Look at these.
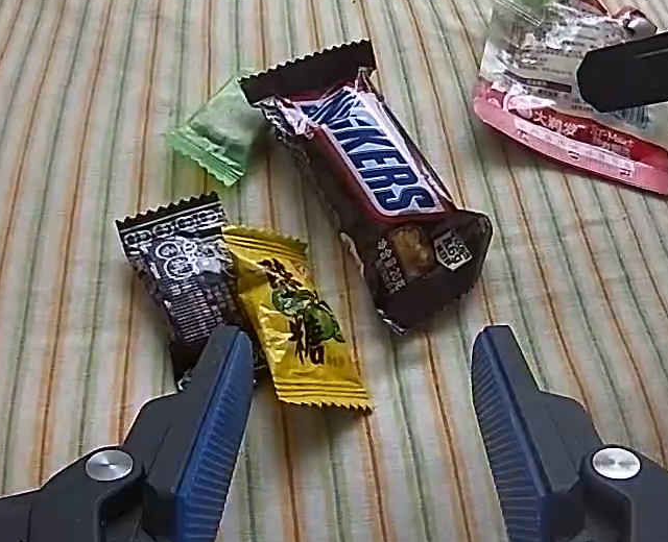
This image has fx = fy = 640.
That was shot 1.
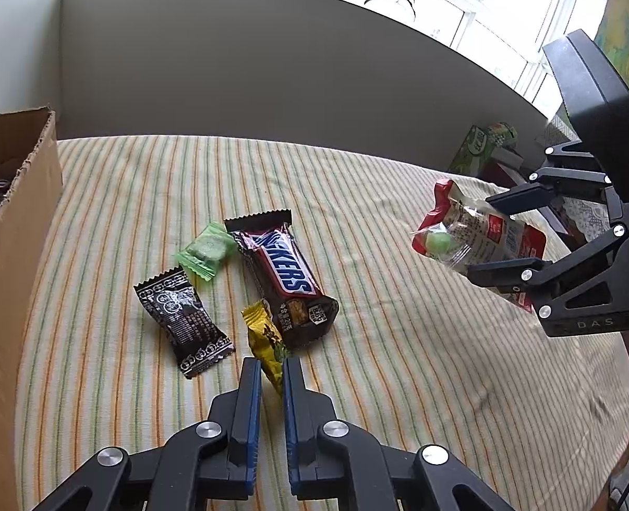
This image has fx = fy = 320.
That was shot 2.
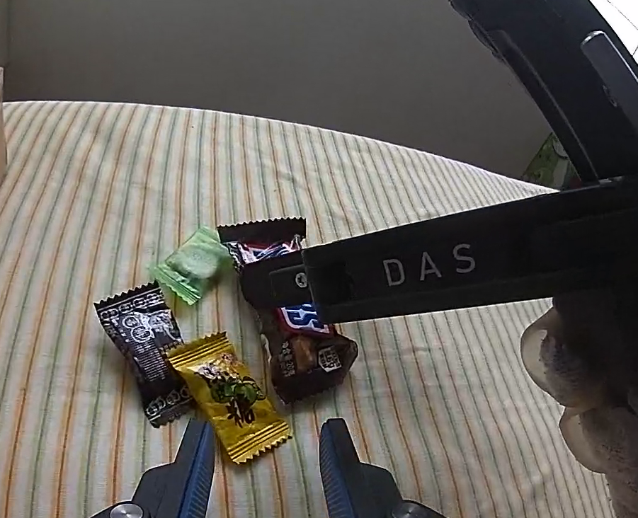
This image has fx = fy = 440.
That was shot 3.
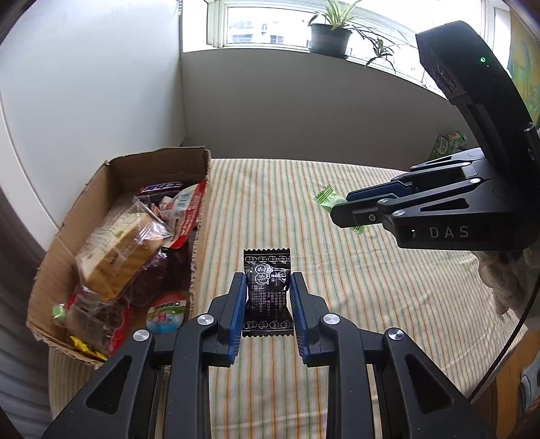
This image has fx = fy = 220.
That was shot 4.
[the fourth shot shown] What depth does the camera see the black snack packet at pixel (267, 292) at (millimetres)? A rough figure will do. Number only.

112

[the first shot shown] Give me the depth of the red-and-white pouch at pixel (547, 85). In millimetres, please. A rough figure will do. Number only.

204

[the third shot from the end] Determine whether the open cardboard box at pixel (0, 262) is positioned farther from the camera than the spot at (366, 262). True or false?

False

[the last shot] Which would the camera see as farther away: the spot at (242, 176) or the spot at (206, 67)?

spot at (206, 67)

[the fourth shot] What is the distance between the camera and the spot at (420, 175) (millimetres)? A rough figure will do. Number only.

124

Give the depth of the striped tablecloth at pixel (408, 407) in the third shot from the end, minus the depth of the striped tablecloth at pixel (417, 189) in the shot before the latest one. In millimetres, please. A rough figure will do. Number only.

-156

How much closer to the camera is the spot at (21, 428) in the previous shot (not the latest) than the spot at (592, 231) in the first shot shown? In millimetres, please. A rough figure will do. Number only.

69

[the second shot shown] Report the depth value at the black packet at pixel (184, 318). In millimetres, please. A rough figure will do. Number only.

134

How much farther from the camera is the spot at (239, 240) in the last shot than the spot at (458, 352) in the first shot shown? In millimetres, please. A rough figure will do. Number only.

82

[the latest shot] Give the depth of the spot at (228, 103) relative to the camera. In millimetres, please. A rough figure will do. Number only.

649

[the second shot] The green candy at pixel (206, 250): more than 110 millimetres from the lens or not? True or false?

True

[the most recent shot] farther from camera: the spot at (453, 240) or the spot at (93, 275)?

spot at (93, 275)

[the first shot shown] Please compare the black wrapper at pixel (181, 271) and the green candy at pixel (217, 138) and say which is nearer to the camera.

black wrapper

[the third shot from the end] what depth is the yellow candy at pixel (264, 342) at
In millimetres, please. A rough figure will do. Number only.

119

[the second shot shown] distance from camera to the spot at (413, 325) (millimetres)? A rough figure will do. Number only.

191

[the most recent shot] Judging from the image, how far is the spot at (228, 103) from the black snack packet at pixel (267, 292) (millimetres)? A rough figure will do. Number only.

705

